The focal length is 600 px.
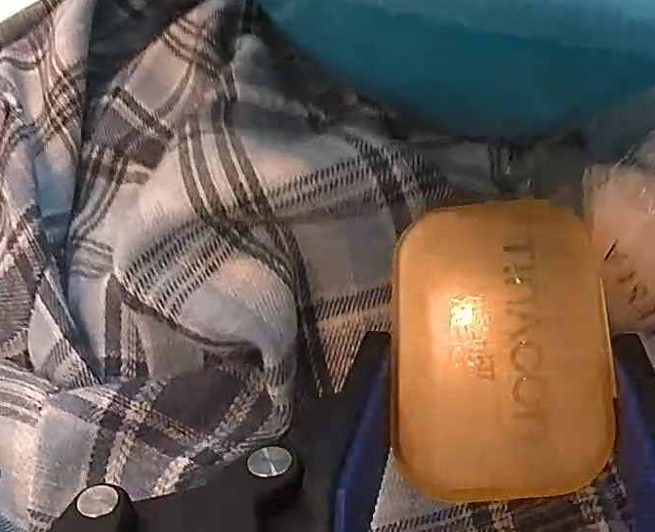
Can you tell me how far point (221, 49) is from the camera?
216 millimetres

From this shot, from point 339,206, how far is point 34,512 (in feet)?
0.356

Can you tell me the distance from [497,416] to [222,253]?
0.077 metres

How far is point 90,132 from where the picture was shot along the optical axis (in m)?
0.204

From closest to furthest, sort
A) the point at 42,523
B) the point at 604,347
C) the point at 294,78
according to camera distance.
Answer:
1. the point at 604,347
2. the point at 42,523
3. the point at 294,78

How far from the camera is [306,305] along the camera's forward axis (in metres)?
0.162

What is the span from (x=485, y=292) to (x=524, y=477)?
3.6 centimetres

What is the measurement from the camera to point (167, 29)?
23.2 cm

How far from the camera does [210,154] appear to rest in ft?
0.482

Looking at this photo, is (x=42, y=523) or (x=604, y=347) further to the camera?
(x=42, y=523)

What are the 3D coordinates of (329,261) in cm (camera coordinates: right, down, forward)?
(0.0, -0.1, 16.0)

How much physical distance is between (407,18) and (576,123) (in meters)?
0.058

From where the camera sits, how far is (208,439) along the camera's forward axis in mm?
136

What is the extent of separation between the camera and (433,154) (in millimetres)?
178

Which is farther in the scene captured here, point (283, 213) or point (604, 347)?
point (283, 213)

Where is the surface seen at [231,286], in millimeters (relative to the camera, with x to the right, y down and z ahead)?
(-23, 5, 143)

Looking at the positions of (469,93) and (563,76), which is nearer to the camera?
(563,76)

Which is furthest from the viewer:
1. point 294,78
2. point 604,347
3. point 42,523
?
point 294,78

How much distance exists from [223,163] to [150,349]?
0.165ft

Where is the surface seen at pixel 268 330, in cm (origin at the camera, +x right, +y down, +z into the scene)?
(-1.4, 1.5, 14.1)

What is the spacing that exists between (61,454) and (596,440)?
0.391 feet

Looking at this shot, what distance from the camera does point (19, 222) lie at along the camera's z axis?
160 millimetres

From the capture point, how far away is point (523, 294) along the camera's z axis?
10.8cm
